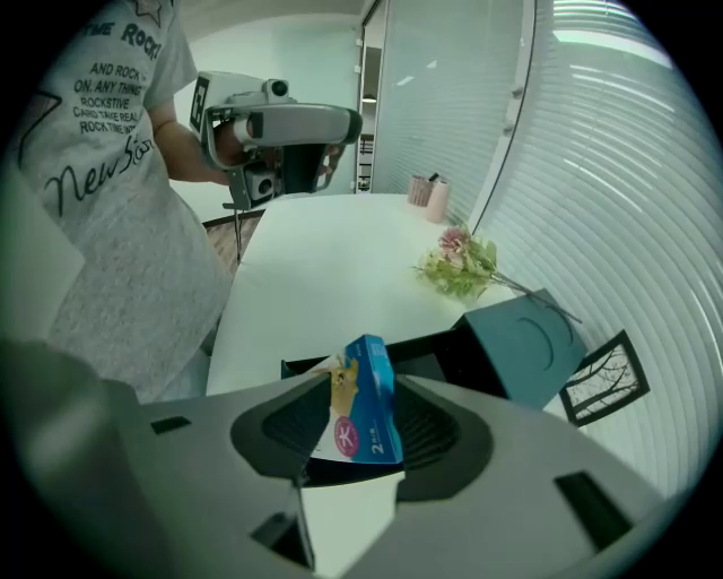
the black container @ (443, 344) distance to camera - 228 mm
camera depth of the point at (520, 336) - 180 mm
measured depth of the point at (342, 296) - 291 mm
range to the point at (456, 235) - 294 mm
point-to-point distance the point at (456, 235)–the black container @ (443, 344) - 204 mm
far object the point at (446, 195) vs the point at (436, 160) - the point at (436, 160)
